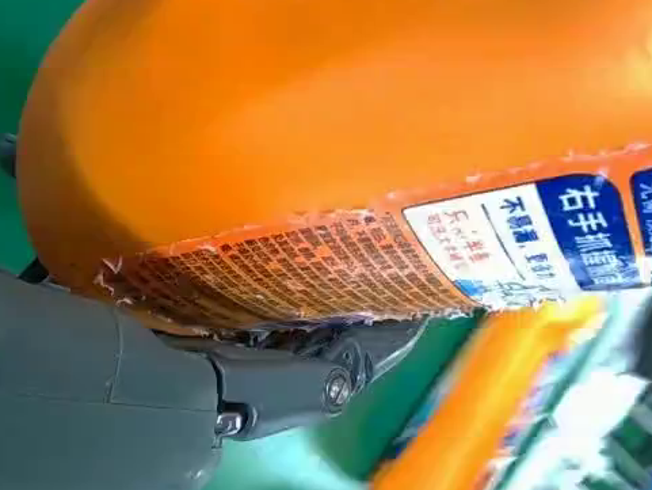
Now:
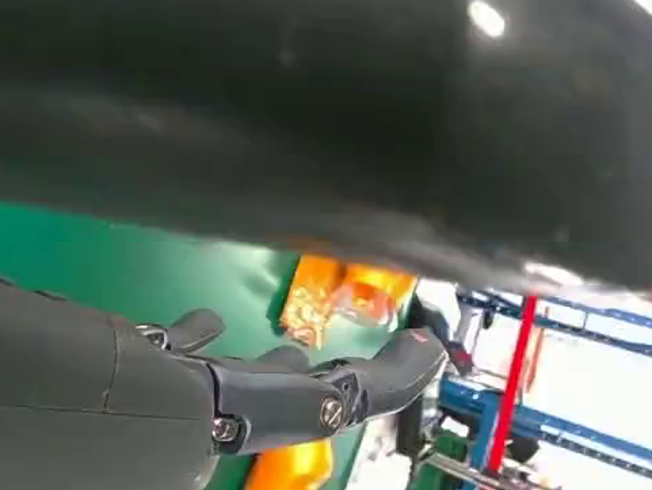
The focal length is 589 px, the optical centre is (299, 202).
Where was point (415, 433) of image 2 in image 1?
out of view
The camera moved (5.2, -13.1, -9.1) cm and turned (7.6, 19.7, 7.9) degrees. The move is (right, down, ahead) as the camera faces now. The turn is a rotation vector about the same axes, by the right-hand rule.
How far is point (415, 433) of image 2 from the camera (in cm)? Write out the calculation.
In image 1: out of view, so can't triangulate
Depth ≈ 111.1 cm
